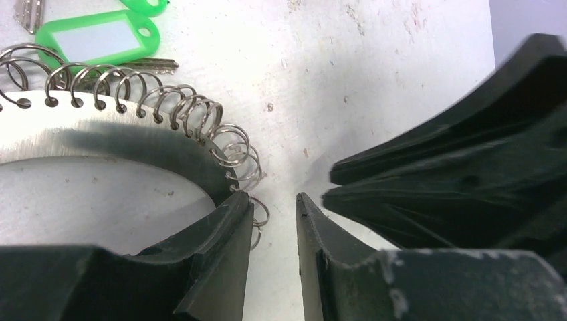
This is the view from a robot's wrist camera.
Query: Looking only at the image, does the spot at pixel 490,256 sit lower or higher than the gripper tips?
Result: lower
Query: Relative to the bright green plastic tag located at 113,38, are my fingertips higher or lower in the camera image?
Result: lower
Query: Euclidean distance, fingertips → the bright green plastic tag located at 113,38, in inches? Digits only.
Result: 4.1
